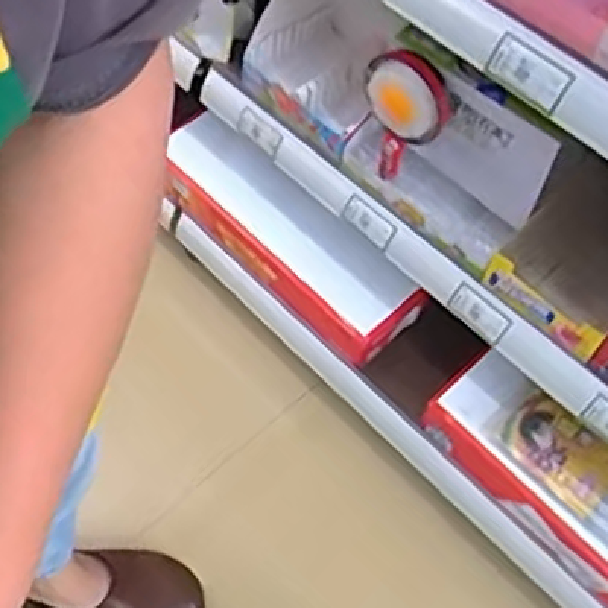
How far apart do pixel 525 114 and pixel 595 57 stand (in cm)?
14.4

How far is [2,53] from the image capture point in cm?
20.2

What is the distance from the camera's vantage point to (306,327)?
43.64 inches

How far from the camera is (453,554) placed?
3.758 feet

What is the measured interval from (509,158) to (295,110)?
0.241 meters

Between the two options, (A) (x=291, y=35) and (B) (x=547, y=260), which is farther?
(A) (x=291, y=35)

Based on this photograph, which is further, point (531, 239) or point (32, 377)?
point (531, 239)

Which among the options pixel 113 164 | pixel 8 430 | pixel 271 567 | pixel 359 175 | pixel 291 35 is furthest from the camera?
pixel 271 567

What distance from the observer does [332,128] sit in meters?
0.913

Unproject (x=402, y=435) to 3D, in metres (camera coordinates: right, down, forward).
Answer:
(0.115, 0.154, 1.062)

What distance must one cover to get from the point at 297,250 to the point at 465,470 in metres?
0.329

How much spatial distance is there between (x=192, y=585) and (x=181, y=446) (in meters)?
0.206

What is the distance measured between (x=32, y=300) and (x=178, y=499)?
0.929m

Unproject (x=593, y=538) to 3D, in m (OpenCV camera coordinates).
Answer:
(0.295, 0.238, 0.932)

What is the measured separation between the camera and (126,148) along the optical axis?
0.935ft

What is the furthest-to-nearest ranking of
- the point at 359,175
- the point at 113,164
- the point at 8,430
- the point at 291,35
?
the point at 291,35
the point at 359,175
the point at 8,430
the point at 113,164

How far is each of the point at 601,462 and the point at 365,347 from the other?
28.5cm

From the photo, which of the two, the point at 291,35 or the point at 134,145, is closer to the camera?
the point at 134,145

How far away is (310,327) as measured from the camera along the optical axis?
1100mm

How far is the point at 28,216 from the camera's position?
0.290 meters

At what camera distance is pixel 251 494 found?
119.1cm

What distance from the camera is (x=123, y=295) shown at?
1.016 ft

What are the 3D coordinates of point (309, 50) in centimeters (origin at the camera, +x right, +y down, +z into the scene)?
(0.6, -29.7, 101.5)
